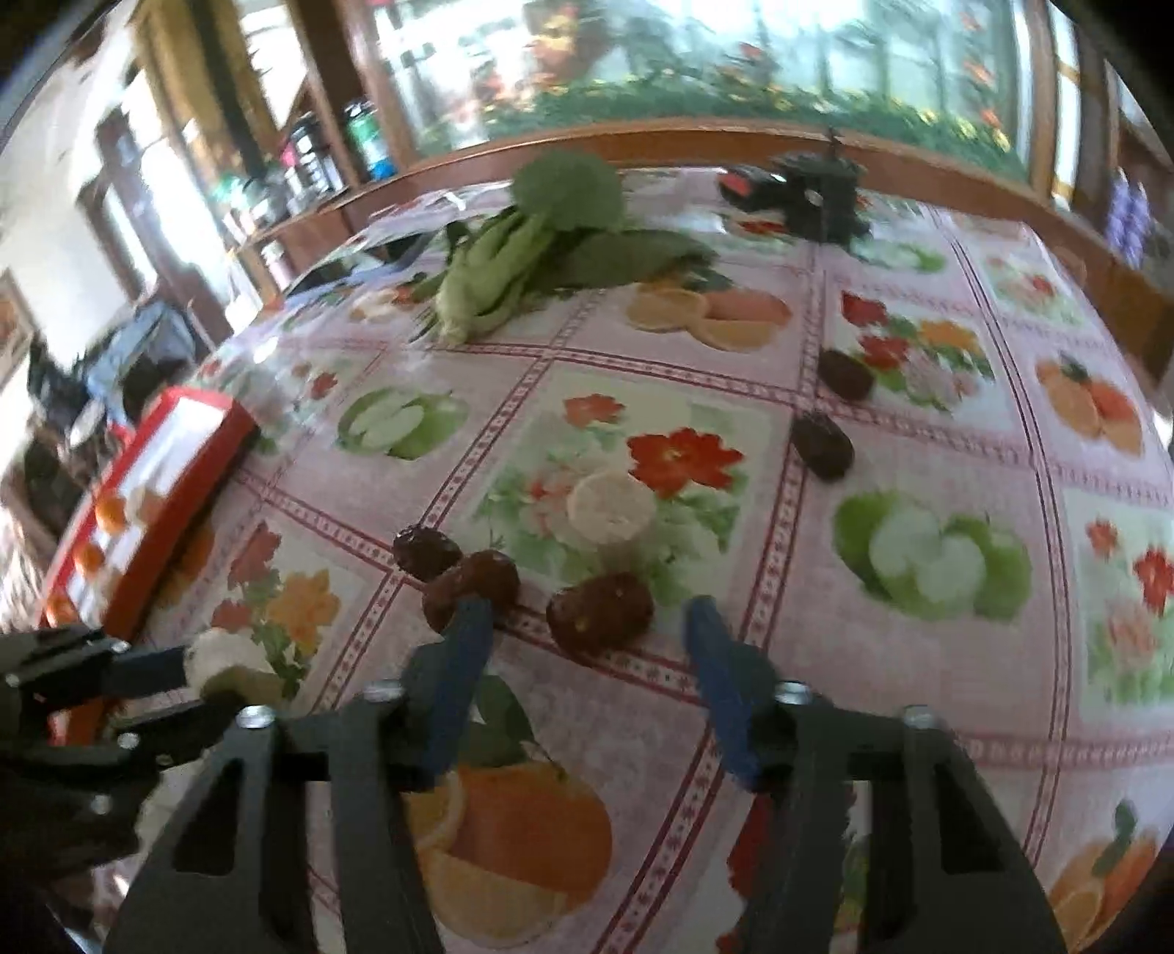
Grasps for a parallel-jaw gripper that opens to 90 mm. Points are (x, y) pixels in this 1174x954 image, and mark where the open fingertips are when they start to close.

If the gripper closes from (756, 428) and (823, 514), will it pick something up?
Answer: No

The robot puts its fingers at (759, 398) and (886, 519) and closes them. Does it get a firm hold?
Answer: Yes

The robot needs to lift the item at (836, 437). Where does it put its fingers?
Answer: [[781, 473], [851, 437]]

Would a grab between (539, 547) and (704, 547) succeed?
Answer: Yes

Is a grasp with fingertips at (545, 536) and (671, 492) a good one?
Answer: Yes

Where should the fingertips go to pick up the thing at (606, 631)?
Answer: [[510, 611], [696, 531]]

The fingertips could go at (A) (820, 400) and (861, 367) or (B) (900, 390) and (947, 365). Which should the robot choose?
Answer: A

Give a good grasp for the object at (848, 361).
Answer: [[804, 356], [884, 411]]

